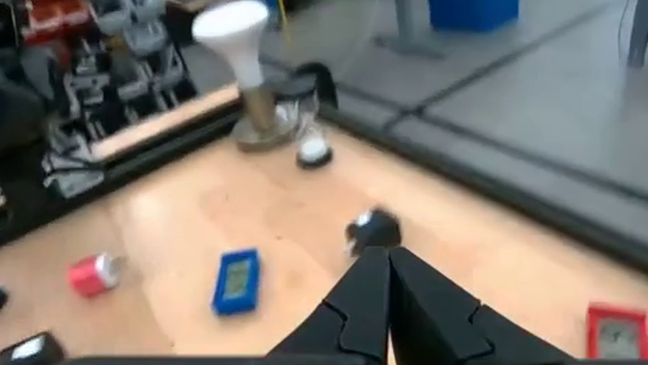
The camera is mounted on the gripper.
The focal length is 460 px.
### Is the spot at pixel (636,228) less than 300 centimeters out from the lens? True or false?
True.

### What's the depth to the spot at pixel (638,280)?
Depth: 0.324 meters.

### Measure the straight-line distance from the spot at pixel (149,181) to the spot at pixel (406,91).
Roughly 2.261 meters.

